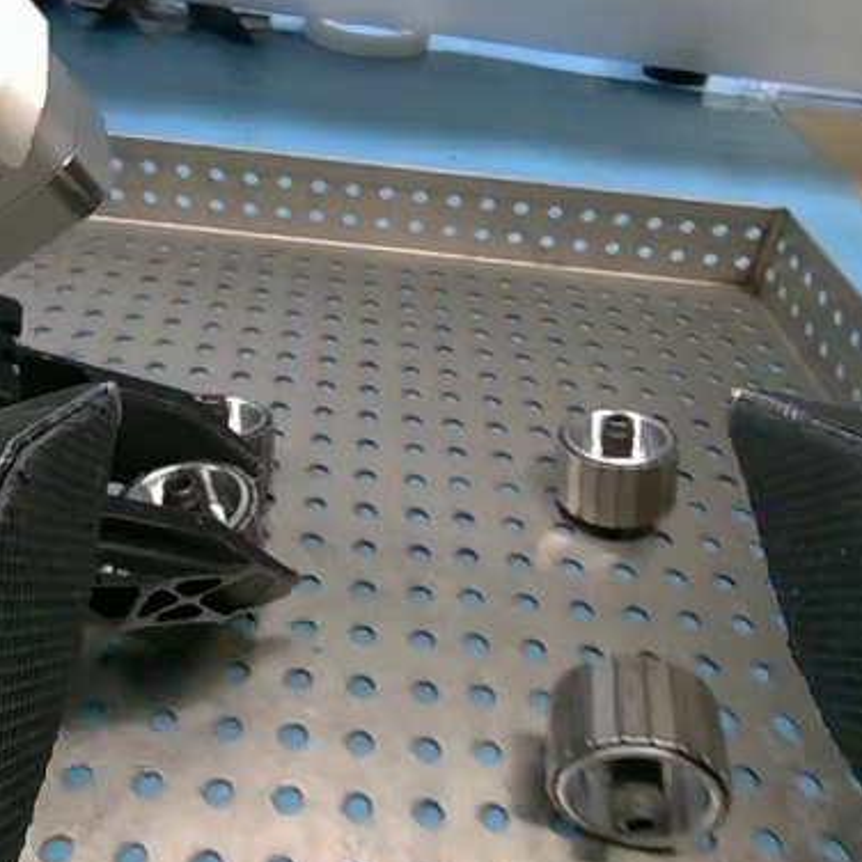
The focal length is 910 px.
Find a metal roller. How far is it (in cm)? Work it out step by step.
Location: (636, 746)
Edge pixels: (549, 753), (725, 753)
Size in the image = 725 - 549 = 176 px
Actual size ≈ 3.3 cm
Distance from the camera = focal length × actual size / size in the image = 910 × 3.3 / 176 = 17.1 cm
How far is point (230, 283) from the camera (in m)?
0.36
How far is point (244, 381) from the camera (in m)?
0.30
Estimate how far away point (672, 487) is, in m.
0.26
